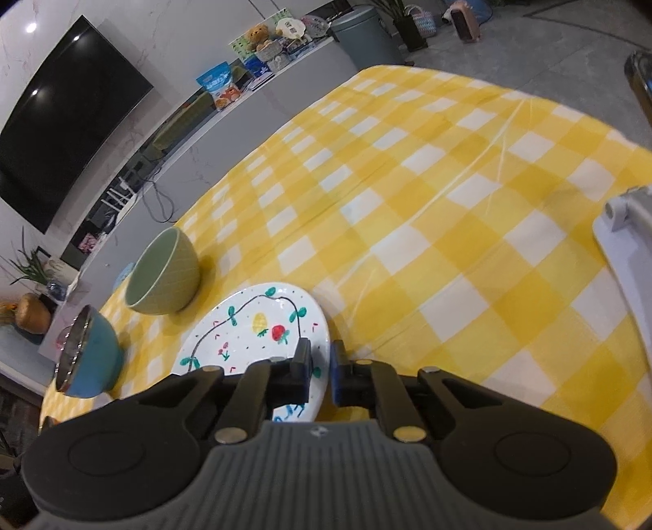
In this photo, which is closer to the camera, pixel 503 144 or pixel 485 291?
pixel 485 291

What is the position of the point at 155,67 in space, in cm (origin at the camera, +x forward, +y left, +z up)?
(118.5, 89.5, 112.4)

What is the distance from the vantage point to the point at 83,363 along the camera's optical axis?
256mm

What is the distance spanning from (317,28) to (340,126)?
149.2cm

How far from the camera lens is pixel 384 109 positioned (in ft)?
0.986

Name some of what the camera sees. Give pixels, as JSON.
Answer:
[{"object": "white stand", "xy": [628, 245]}]

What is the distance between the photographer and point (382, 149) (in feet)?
0.854

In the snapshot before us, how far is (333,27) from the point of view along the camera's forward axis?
1.083 metres

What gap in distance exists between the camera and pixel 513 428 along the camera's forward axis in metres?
0.052

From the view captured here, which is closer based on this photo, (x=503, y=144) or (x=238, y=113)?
(x=503, y=144)

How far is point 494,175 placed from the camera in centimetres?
17.7

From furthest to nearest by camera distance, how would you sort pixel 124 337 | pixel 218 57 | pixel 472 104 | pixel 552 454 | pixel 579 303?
pixel 218 57
pixel 124 337
pixel 472 104
pixel 579 303
pixel 552 454

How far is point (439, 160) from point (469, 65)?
1.285 metres

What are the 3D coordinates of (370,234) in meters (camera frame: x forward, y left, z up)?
(0.212, -0.035, 0.029)

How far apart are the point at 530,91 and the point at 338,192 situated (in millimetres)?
1029

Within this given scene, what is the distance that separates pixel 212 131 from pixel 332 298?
1470mm

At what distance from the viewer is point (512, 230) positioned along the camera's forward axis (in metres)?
0.152

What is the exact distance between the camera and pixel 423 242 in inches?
7.24
